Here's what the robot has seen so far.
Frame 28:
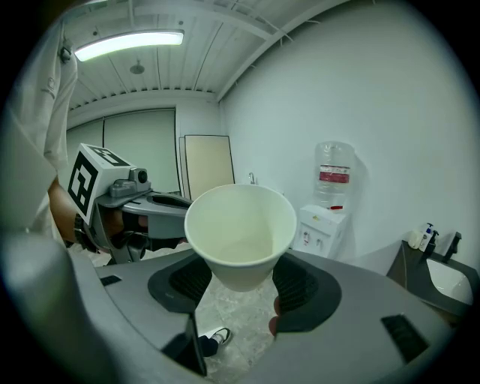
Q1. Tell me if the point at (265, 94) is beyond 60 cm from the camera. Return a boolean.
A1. True

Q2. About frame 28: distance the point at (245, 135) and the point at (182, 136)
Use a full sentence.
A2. The straight-line distance between the point at (245, 135) and the point at (182, 136) is 133 cm.

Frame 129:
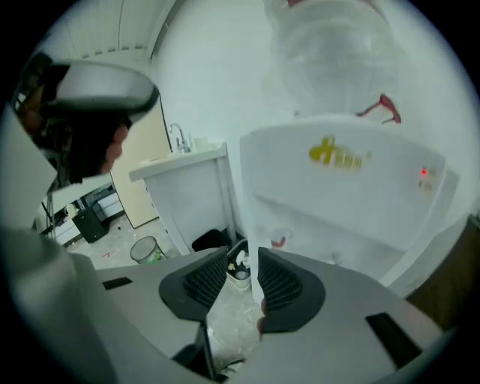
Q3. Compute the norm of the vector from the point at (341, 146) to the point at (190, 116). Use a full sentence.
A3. The segment joining the point at (341, 146) and the point at (190, 116) has a length of 102 cm.

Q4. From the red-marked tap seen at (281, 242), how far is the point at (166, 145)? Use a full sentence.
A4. The direct distance between the red-marked tap seen at (281, 242) and the point at (166, 145) works out to 178 cm.

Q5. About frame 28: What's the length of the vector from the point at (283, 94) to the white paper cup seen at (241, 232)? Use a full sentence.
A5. Taking depth into account, the point at (283, 94) and the white paper cup seen at (241, 232) are 147 cm apart.

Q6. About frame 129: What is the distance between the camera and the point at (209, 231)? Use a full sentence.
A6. The distance between the lens and the point at (209, 231) is 75 cm.

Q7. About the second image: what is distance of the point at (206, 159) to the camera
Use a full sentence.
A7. Seen from the camera, the point at (206, 159) lies at a depth of 56 cm.

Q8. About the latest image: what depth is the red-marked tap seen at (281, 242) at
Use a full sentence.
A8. The camera sees the red-marked tap seen at (281, 242) at a depth of 21 cm.

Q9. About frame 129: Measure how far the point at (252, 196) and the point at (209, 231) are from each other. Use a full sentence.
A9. A straight line from the point at (252, 196) to the point at (209, 231) would be 65 cm long.

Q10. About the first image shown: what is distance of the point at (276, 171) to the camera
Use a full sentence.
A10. The estimated depth of the point at (276, 171) from the camera is 129 cm.

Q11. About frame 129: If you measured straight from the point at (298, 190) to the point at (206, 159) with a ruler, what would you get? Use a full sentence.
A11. The vector from the point at (298, 190) to the point at (206, 159) has a length of 52 cm.

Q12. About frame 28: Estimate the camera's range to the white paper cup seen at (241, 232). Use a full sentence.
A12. The white paper cup seen at (241, 232) is at a depth of 10 cm.

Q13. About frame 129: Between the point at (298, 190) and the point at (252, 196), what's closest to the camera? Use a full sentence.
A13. Of the point at (298, 190) and the point at (252, 196), the lower depth value goes to the point at (298, 190).

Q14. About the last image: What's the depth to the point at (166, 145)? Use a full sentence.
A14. The point at (166, 145) is at a depth of 137 cm.

